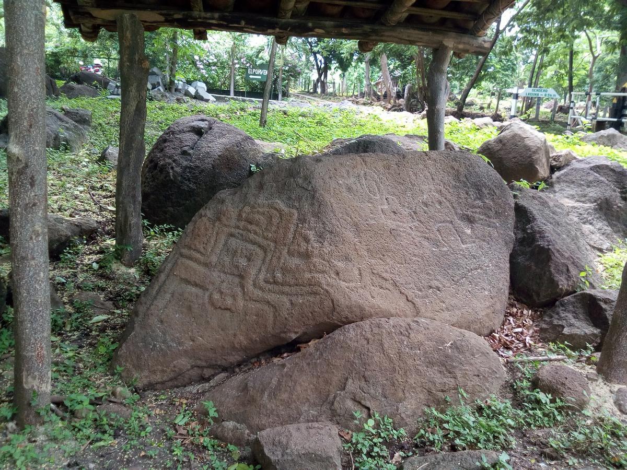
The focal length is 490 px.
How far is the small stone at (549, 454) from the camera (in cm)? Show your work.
Endpoints: (540, 453), (559, 454)
Physical size ≈ 10.5 cm
Size in pixels = sqrt((559 - 540)^2 + (454 - 453)^2) = 19 px
Depth = focal length * physical size / size in pixels = 490 * 10.5 / 19 = 270.8 cm
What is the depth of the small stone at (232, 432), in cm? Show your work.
Endpoints: (212, 426), (253, 441)
Physical size ≈ 27.7 cm
Size in pixels = sqrt((253 - 212)^2 + (441 - 426)^2) = 44 px
Depth = focal length * physical size / size in pixels = 490 * 27.7 / 44 = 308.5 cm
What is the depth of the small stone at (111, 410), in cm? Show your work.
Endpoints: (96, 407), (131, 413)
Physical size ≈ 24.2 cm
Size in pixels = sqrt((131 - 96)^2 + (413 - 407)^2) = 36 px
Depth = focal length * physical size / size in pixels = 490 * 24.2 / 36 = 329.4 cm
